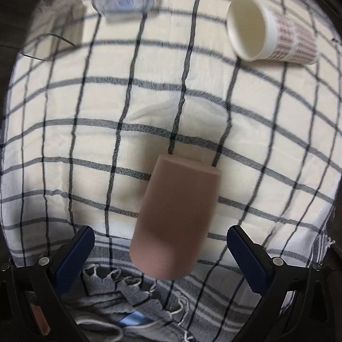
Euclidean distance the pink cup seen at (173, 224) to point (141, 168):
8.0cm.
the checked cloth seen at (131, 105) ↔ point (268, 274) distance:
18.0cm.
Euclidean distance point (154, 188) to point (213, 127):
8.7cm.
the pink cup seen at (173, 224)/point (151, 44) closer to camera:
The pink cup seen at (173, 224).
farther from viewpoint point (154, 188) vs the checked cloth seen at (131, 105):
The checked cloth seen at (131, 105).
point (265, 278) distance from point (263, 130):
14.8cm.
